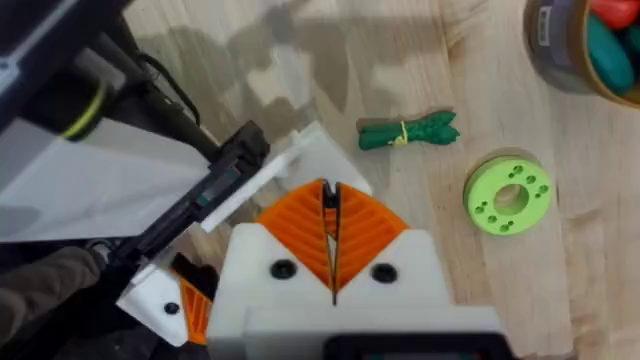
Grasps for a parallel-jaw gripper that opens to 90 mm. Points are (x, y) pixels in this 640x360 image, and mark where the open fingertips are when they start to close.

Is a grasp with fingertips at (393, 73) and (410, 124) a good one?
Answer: No

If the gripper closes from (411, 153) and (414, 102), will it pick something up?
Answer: Yes

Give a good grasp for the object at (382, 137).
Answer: [[403, 148], [405, 109]]

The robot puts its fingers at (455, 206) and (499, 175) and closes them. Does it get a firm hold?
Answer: No

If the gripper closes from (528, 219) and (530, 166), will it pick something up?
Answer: No

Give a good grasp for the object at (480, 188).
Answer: [[505, 189], [541, 156]]

